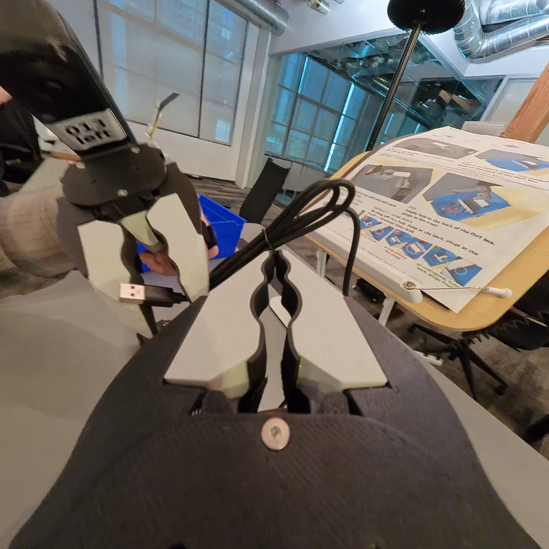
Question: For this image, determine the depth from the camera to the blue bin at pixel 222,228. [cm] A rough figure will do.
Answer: 53

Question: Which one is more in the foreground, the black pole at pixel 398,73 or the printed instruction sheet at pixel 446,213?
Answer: printed instruction sheet

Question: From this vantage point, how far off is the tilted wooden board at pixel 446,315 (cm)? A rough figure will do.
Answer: 26

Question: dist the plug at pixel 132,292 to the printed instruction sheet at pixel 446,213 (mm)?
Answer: 378

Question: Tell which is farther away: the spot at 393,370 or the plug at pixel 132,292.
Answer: plug at pixel 132,292

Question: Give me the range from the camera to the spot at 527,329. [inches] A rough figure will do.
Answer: 51

